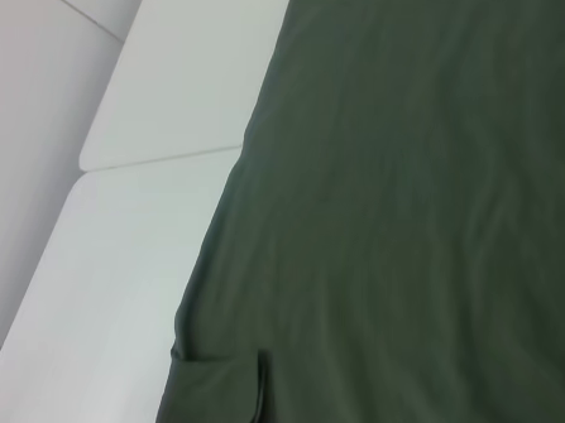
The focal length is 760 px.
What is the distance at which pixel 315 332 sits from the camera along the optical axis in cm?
48.2

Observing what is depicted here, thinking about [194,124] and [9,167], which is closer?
[194,124]

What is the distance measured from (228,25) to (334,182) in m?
0.29

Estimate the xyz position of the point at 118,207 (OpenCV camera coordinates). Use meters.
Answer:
(-0.161, -0.003, 0.767)

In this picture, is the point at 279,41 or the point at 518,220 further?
the point at 279,41

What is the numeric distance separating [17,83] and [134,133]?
165 mm

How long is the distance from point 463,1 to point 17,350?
0.55m

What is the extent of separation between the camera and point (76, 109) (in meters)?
0.93

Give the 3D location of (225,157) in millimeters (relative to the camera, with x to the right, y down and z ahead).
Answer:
(-49, -46, 663)

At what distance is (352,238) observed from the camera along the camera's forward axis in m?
0.50

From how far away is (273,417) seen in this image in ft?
1.56

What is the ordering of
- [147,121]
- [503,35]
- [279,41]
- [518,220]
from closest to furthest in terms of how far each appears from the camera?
[518,220] → [503,35] → [279,41] → [147,121]

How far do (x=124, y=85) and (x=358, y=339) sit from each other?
534mm

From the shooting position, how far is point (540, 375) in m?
0.36

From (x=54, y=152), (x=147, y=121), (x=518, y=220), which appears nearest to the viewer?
(x=518, y=220)

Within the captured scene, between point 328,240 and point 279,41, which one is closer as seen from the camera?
point 328,240

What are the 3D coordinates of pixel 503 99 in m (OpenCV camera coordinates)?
(0.132, -0.067, 0.454)

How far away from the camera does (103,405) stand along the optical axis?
628 millimetres

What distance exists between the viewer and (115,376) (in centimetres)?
63.5

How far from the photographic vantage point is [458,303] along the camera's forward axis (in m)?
0.41

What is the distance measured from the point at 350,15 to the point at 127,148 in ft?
1.01

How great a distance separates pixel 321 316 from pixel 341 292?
2.1 centimetres

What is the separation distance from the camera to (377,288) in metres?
0.46
